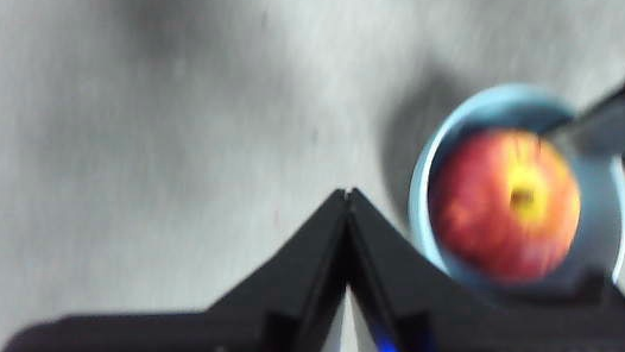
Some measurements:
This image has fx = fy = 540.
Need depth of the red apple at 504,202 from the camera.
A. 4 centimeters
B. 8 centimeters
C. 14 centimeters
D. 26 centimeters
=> D
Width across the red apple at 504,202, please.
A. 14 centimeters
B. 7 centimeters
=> B
